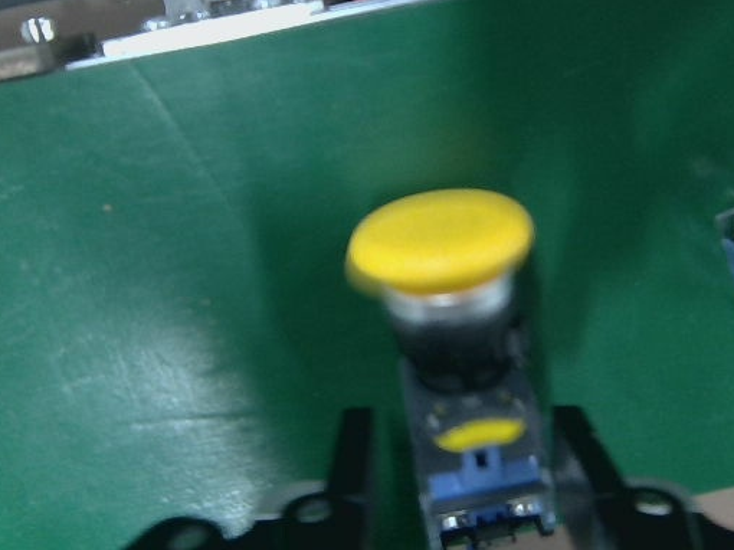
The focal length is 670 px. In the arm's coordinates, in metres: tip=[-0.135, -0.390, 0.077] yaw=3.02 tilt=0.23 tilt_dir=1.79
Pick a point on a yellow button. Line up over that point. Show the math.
Yellow button: pixel (441, 241)
Spot straight below the gripper: (460, 446)
Gap right in the image ~ -0.005 m
Gap up in the image ~ 0.054 m
Image right, in the arm's axes = (cos(yaw), sin(yaw)) = (cos(3.02), sin(3.02)) = (-0.993, 0.121)
Image up, in the arm's axes = (-sin(yaw), cos(yaw)) = (-0.121, -0.993)
Move = gap right * image right + gap up * image up = -0.005 * (-0.993, 0.121) + 0.054 * (-0.121, -0.993) = (-0.002, -0.054) m
New position = tip + move = (-0.135, -0.390) + (-0.002, -0.054) = (-0.137, -0.444) m
Length of the move = sqrt((-0.002)**2 + (-0.054)**2) = 0.054 m
Already lined up (within 0.02 m)? 0.054 >= 0.02, so no
